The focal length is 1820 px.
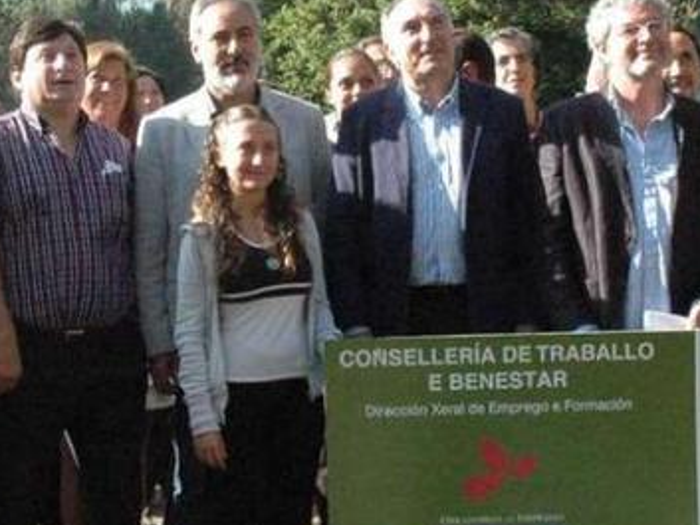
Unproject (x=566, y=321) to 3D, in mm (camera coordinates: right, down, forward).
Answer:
(702, 195, 6017)

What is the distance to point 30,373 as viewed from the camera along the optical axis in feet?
19.4

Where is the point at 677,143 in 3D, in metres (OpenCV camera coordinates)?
(1.04, -0.38, 5.95)

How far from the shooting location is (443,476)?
5683 mm

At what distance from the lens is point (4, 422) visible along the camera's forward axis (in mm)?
5938

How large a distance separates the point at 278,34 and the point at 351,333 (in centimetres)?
2259

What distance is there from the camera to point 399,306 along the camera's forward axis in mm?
5979

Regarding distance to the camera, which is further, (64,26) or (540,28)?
(540,28)

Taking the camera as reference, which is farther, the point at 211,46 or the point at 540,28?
the point at 540,28

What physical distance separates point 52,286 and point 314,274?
2.81 ft

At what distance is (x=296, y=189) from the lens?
20.8 ft

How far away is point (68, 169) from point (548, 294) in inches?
64.2

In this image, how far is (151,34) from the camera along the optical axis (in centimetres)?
3840

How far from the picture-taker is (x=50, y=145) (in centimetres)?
593

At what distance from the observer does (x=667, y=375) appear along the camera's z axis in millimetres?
5790

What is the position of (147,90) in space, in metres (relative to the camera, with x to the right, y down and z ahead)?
(-0.95, -0.82, 8.55)

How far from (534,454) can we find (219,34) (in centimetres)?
174

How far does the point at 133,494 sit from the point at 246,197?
113cm

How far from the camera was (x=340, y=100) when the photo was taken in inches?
304

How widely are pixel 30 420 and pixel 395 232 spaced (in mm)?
1352
